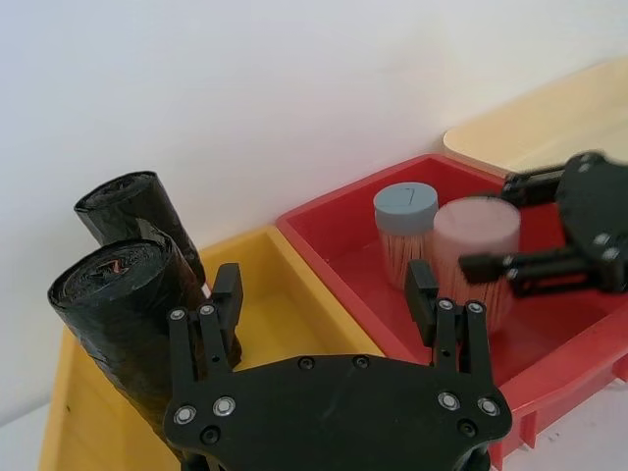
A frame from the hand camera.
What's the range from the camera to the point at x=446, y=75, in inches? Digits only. 16.0
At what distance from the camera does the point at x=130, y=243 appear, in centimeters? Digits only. 16.8
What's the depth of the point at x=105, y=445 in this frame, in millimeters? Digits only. 245
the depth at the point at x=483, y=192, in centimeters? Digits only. 35.0
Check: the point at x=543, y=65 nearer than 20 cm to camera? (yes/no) No.
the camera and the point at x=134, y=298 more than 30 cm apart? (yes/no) No.
